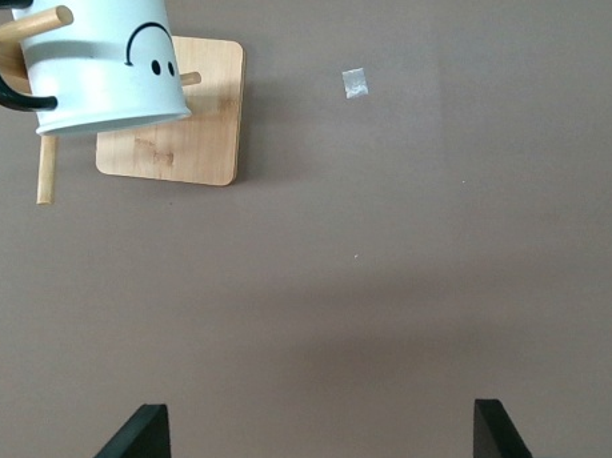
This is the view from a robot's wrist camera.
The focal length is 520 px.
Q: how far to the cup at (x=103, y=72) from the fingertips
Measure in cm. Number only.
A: 24.4
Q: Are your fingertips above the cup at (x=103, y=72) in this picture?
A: no
